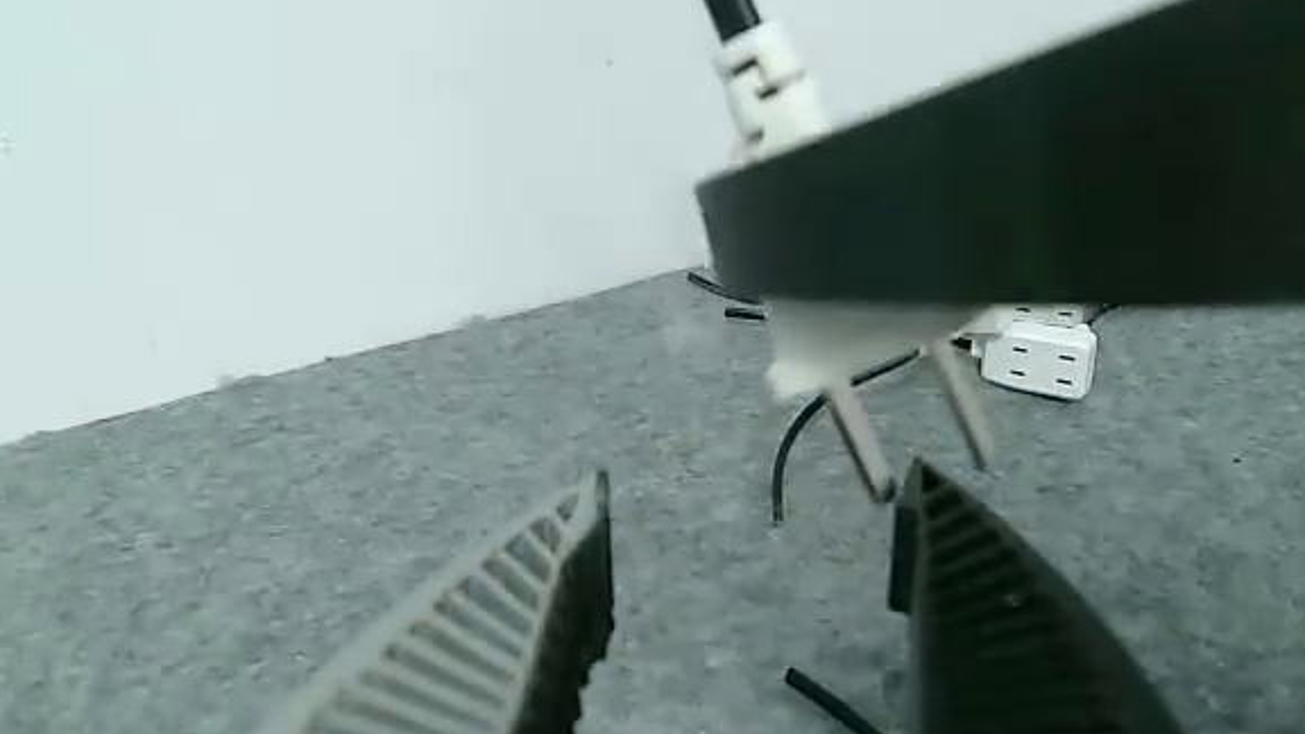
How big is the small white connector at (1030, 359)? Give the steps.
Real size ≈ 5.1 cm
Opposite edges: (981, 357), (1094, 363)
Size in pixels = √((1094 − 981)² + (363 − 357)²) = 113 px
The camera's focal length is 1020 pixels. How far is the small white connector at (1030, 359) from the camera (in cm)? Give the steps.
Depth = focal length × real size ÷ size in pixels = 1020 × 5.1 ÷ 113 = 46.0 cm
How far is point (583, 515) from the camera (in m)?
0.112
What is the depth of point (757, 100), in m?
0.113
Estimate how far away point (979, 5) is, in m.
0.636
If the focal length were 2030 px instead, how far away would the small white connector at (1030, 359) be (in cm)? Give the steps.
Depth = focal length × real size ÷ size in pixels = 2030 × 5.1 ÷ 113 = 91.6 cm
